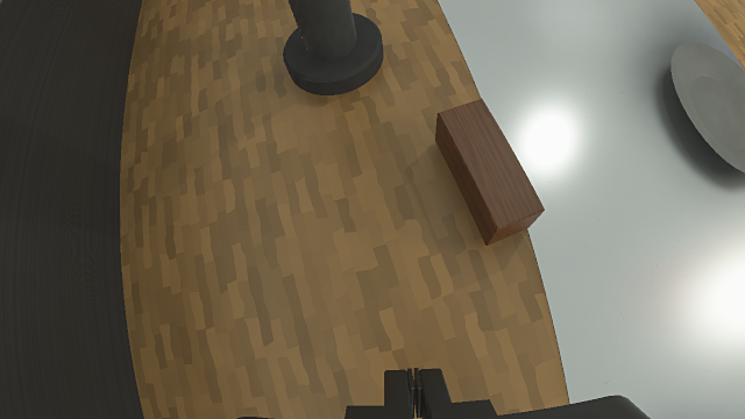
In this image, is the block less than 10 centimetres from the tips of the fingers? Yes or no?
Answer:
No
In the direction the gripper is pointing, how far off is the plate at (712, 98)?
Answer:
16.3 centimetres
What's the along-axis gap between the gripper tips and the surface at (125, 154)?
Answer:
19.8 centimetres
To aim the TCP right at the plate, is that up or down in the image?
Answer:
Up
i need the depth for the surface at (639, 389)
Answer:
20.7 centimetres
The plate is on the left or the right of the end effector?
Answer:
Right
